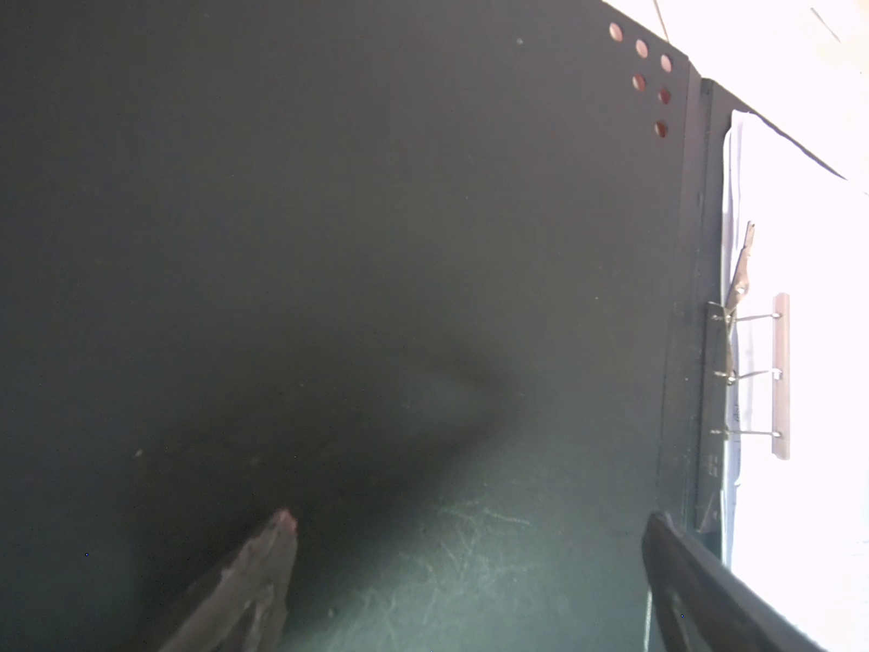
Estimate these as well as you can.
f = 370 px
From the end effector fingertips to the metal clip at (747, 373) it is 5.9 inches.
